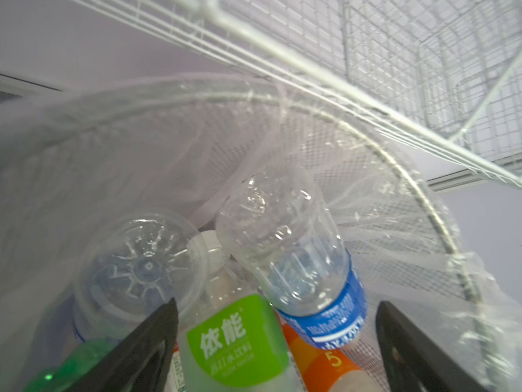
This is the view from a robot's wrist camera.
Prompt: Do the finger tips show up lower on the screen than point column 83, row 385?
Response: no

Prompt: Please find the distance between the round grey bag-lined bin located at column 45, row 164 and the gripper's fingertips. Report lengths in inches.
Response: 3.5 inches

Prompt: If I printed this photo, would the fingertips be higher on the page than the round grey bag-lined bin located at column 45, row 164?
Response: no

